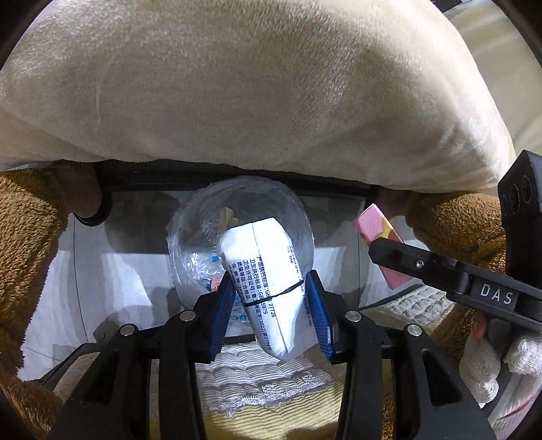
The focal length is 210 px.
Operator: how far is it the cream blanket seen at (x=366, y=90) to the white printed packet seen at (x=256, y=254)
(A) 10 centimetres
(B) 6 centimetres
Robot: (A) 10 centimetres
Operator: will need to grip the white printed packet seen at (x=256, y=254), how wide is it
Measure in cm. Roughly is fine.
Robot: 4 centimetres
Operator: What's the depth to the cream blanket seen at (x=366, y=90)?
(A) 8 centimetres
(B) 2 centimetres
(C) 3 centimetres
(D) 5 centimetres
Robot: (A) 8 centimetres
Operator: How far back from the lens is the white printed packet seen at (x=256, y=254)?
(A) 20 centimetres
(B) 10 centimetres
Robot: (B) 10 centimetres
